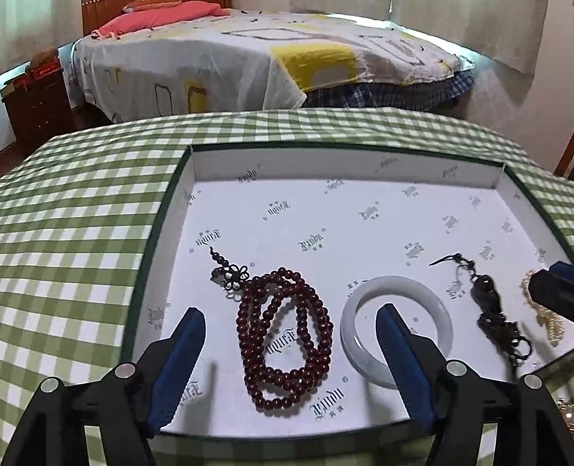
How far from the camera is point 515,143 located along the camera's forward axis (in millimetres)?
449

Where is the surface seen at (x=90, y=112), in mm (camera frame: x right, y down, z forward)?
(-1486, -913, 1676)

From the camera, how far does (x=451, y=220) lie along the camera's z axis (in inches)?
8.97

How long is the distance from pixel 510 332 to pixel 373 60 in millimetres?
653

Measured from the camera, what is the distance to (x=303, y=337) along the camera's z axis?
0.147m

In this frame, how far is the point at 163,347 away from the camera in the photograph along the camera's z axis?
0.085 meters

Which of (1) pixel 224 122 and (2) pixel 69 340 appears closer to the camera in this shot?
(2) pixel 69 340

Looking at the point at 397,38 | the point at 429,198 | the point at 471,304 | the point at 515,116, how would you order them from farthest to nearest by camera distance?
the point at 515,116
the point at 397,38
the point at 429,198
the point at 471,304

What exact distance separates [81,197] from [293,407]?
264mm

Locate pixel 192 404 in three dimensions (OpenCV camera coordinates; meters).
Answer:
(-0.048, 0.086, 0.122)

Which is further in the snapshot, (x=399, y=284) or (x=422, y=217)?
(x=422, y=217)

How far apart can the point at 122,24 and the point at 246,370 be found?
82.42 inches

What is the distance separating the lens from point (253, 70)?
1.426 feet

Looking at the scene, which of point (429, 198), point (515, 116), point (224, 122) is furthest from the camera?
point (515, 116)

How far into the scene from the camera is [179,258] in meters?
0.187

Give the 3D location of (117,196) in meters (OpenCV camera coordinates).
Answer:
(-0.158, -0.034, 0.235)

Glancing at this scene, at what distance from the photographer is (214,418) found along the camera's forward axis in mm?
118

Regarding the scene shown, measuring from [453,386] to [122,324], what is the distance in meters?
0.172

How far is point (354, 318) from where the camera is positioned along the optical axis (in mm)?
162

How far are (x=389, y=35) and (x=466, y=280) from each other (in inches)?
50.56

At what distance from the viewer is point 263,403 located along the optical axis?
0.122 m

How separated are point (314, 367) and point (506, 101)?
5.848 ft

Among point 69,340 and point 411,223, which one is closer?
point 69,340
